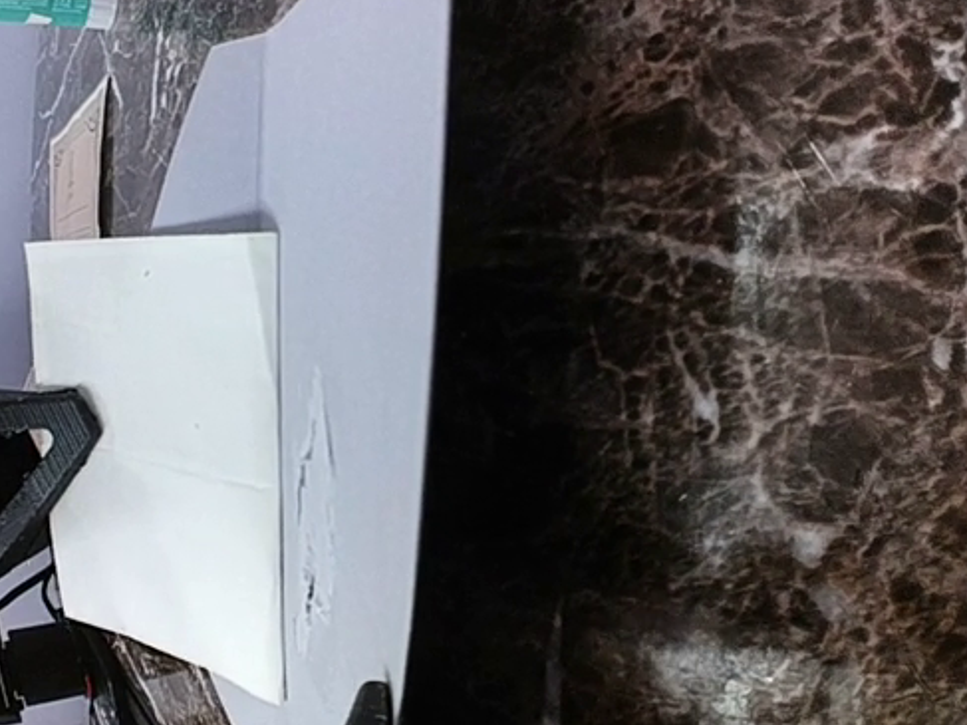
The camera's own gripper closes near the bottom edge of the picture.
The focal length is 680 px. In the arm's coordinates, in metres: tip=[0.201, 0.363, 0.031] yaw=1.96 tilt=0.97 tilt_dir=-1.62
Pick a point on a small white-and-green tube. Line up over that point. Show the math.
Small white-and-green tube: at (8, 0)
Going straight down, the gripper lands at: (503, 658)
Error right in the image ≈ -0.256 m
Error up in the image ≈ 0.209 m
Image right, in the arm's axes = (cos(yaw), sin(yaw)) = (cos(1.96), sin(1.96)) = (-0.379, 0.925)
Image up, in the arm's axes = (-sin(yaw), cos(yaw)) = (-0.925, -0.379)
Move = error right × image right + error up × image up = -0.256 × (-0.379, 0.925) + 0.209 × (-0.925, -0.379) = (-0.096, -0.316) m
Goal = tip + move = (0.201, 0.363) + (-0.096, -0.316) = (0.105, 0.047) m
Distance to move = √((-0.096)² + (-0.316)²) = 0.330 m
Lined up to begin with (within 0.02 m)? 0.330 ≥ 0.02, so no
